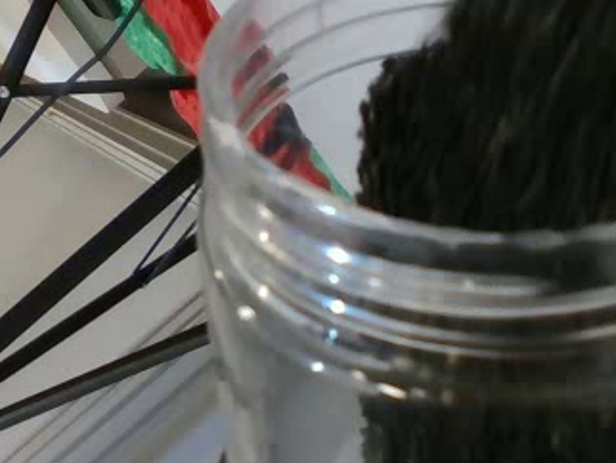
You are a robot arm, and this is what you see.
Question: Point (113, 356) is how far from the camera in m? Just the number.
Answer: 1.17

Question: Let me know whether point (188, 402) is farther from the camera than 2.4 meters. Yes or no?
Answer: No

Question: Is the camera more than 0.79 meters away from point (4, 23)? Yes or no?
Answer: Yes

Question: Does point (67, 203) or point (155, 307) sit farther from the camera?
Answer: point (67, 203)

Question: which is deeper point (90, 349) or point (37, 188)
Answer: point (37, 188)

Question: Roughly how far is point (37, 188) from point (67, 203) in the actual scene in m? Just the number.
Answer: 0.13

